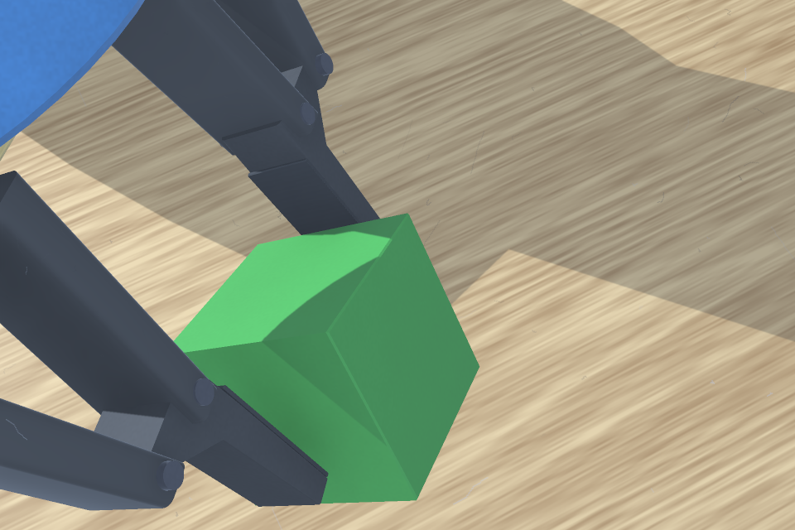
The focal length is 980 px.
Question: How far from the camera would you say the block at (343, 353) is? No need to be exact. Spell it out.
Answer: seven inches

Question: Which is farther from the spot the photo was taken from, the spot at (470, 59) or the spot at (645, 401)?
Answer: the spot at (470, 59)

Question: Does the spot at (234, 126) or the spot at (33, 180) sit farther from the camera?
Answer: the spot at (33, 180)

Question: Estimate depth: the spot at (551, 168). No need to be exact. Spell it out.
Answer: thirteen inches

